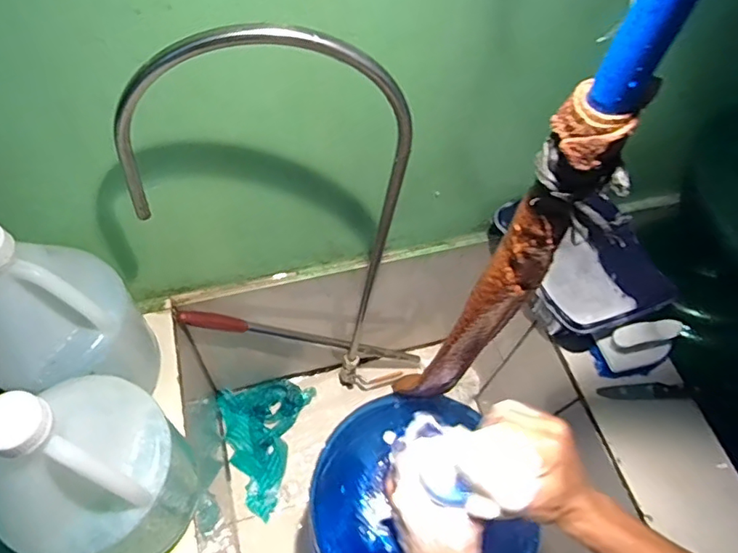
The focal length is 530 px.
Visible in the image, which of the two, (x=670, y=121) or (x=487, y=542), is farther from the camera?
(x=670, y=121)

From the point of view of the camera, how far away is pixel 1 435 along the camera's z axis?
1.063ft

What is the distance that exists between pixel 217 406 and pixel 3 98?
71.3cm

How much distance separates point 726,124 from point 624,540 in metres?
0.618

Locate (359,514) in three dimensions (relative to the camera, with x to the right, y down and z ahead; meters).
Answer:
(-0.011, 0.255, 0.573)

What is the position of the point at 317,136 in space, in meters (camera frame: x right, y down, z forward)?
(-0.054, -0.144, 0.546)

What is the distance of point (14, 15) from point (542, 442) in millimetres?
526

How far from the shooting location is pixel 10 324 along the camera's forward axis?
43.9 centimetres

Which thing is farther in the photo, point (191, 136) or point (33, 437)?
point (191, 136)

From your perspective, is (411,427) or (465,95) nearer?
(465,95)

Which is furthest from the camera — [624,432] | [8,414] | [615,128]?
[624,432]

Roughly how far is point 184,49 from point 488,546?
2.003 feet

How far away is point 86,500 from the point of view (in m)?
0.400

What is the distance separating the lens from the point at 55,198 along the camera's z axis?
509 millimetres

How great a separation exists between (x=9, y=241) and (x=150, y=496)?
23.5 cm

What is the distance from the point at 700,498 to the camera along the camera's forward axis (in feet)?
2.163

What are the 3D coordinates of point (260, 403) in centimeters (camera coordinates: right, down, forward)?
(-21.0, 24.5, 101.4)

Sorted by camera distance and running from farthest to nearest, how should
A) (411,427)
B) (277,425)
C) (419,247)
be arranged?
(277,425)
(419,247)
(411,427)

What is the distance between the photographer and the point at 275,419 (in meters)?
0.999

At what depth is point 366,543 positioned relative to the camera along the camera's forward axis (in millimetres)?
566

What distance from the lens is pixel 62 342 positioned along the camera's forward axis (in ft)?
1.538

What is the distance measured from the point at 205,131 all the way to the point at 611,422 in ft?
1.947

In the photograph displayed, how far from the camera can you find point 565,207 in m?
0.292
